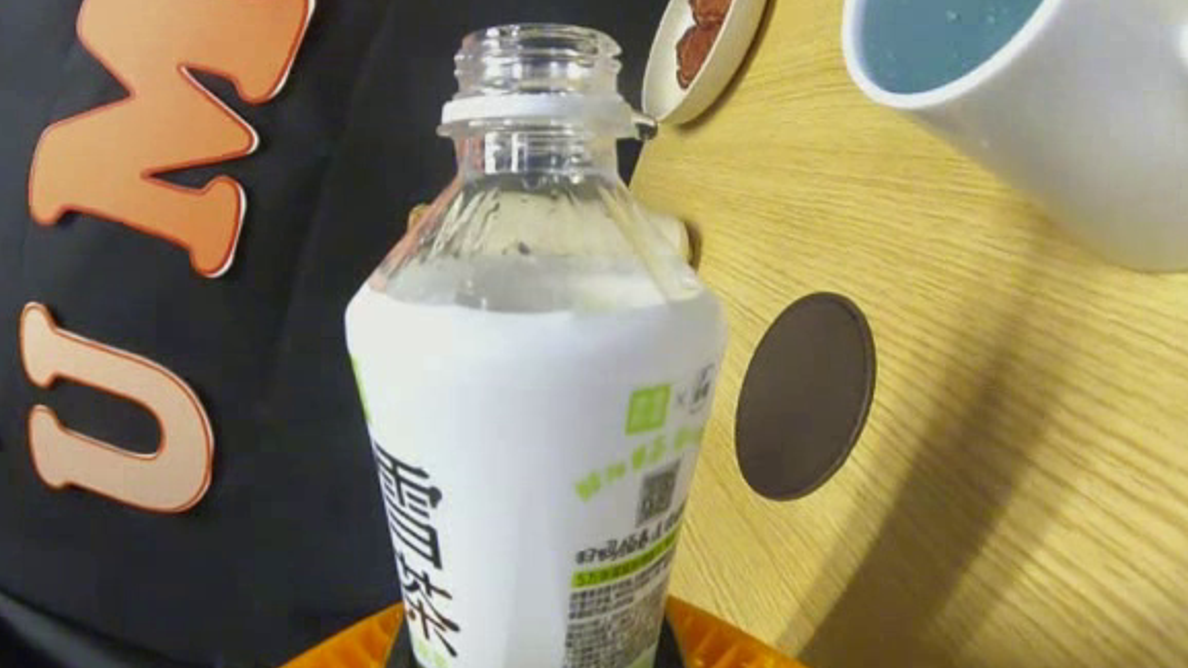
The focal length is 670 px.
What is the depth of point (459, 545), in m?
0.09
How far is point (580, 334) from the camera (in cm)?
8.0
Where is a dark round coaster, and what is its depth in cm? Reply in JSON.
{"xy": [804, 395], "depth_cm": 29.7}
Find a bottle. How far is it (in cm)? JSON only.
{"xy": [535, 449], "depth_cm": 8.4}
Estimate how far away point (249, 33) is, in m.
0.60
